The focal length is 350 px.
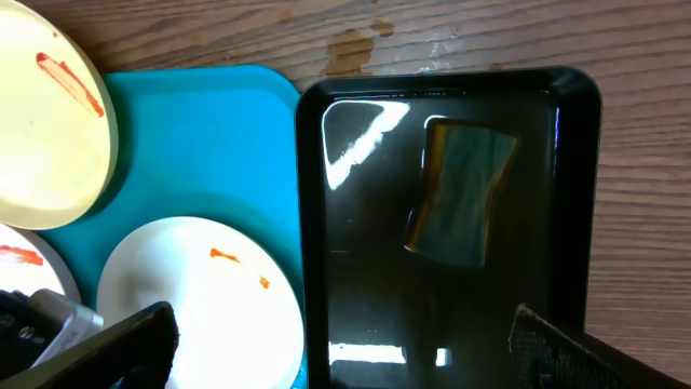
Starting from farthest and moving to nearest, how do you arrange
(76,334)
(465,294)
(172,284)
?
(172,284)
(465,294)
(76,334)

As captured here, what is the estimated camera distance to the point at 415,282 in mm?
275

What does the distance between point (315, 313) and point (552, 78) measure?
0.234m

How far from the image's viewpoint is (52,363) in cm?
6.2

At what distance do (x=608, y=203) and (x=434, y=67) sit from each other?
0.517 ft

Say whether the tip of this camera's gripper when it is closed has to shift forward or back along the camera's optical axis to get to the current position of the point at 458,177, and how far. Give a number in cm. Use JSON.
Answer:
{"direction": "forward", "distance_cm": 15.2}

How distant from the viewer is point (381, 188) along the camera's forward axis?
26.8cm

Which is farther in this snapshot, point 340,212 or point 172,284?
point 172,284

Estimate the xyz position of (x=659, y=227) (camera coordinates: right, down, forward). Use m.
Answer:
(0.223, 0.024, 0.244)

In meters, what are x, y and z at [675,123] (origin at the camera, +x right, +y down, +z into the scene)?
(0.224, -0.047, 0.234)

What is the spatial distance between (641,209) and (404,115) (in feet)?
0.590

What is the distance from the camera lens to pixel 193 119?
0.938ft

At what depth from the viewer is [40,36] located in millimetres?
267

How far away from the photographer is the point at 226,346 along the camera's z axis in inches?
12.30

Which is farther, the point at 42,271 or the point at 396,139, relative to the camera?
the point at 42,271

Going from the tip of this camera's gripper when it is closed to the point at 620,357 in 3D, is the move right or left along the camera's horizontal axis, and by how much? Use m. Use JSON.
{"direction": "right", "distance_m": 0.052}

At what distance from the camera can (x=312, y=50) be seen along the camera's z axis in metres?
0.266

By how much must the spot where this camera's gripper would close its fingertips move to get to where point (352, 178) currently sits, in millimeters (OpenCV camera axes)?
(8, -46, 175)

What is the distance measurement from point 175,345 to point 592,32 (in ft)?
0.972

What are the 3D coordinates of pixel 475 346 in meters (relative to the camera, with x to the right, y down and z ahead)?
(0.105, 0.121, 0.275)

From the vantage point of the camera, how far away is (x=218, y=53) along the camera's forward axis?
278 millimetres

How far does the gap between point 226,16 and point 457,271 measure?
0.877 feet

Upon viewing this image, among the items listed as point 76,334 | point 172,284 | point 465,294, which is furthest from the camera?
point 172,284

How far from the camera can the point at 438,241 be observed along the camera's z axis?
26.2cm

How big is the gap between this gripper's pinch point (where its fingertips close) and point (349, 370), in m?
0.231

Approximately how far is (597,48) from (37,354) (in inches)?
15.76
